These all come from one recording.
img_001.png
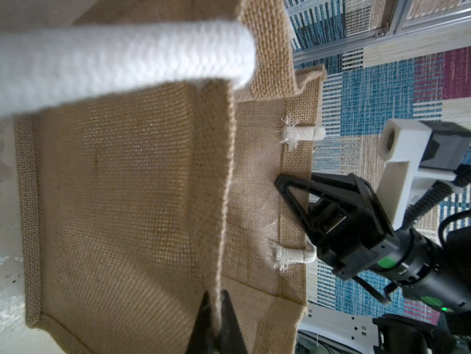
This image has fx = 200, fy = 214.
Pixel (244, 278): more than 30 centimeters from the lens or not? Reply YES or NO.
NO
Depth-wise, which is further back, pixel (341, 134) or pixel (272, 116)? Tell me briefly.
My answer is pixel (341, 134).
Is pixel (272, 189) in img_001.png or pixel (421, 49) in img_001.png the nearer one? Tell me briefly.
It looks like pixel (272, 189) in img_001.png is nearer.
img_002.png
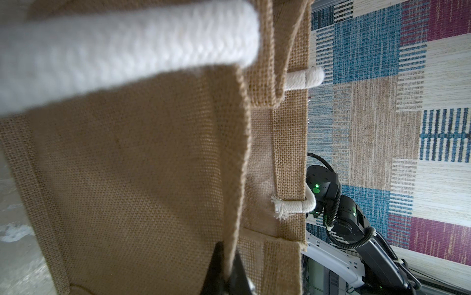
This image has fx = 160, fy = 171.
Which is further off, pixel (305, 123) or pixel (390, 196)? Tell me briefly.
Pixel (390, 196).
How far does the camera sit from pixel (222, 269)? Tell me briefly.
Looks like 7.0 centimeters.
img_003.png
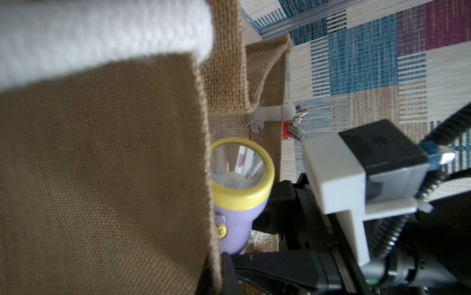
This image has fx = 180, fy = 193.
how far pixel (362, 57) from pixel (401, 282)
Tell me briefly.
Straight line: 73.8 centimeters.
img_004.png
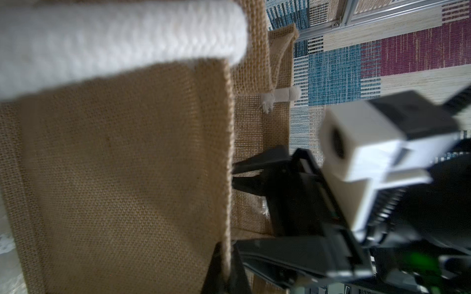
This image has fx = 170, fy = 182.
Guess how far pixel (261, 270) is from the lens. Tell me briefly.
About 13.1 centimeters from the camera.
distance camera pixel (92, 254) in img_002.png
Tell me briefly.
The camera is 15.1 centimeters from pixel (92, 254) in img_002.png.
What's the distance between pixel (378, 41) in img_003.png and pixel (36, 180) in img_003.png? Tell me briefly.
roughly 89.3 centimeters
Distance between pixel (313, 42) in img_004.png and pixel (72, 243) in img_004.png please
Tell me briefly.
roughly 92.7 centimeters
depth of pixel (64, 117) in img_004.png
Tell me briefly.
Roughly 10.2 centimeters from the viewpoint.
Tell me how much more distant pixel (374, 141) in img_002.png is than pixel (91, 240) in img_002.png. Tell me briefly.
49.6 centimeters farther.
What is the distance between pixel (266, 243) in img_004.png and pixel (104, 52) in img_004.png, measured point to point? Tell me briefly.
Best guess: 12.9 centimeters.
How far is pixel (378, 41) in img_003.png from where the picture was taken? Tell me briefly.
It's about 65.0 centimeters away.
